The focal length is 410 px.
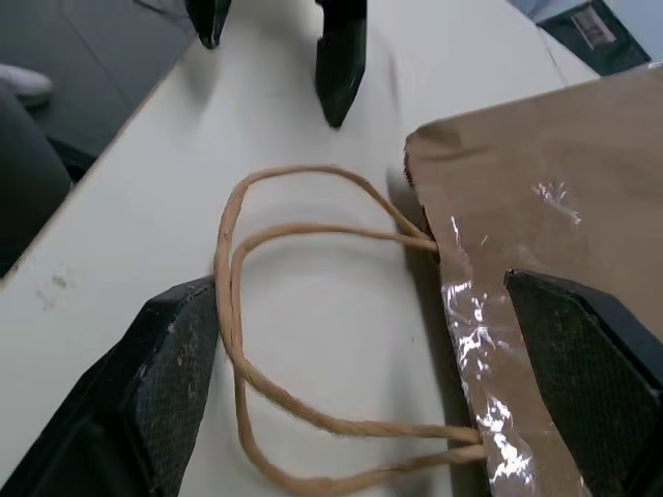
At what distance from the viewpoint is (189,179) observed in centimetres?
14.3

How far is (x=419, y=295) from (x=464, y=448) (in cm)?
6.5

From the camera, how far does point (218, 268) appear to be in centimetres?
11.7

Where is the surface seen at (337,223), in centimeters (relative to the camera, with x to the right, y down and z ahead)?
(0.5, -1.1, 17.0)

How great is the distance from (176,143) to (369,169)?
0.313 feet

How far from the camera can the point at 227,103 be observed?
176 mm

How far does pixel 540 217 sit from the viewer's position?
0.165 metres

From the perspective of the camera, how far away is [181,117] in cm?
15.7

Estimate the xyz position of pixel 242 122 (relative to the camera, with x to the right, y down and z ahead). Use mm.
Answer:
(-35, -54, 174)

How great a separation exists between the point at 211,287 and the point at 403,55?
0.275 meters

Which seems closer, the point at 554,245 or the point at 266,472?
the point at 266,472

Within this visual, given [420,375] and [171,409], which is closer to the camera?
[171,409]

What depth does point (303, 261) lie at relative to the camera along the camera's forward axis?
0.489ft

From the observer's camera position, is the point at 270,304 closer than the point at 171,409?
No

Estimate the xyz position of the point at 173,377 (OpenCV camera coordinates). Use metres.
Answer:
(-0.026, 0.022, 0.069)

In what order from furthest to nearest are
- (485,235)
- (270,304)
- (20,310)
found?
(485,235) → (270,304) → (20,310)

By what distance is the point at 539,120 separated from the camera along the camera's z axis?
7.21 inches

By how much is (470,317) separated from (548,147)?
8.7 centimetres

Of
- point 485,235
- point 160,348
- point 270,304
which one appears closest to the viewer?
point 160,348

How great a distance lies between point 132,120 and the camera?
14.5cm

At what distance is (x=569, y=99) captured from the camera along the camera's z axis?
183 millimetres

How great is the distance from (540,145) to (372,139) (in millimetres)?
83

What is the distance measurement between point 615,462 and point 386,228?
0.132 m
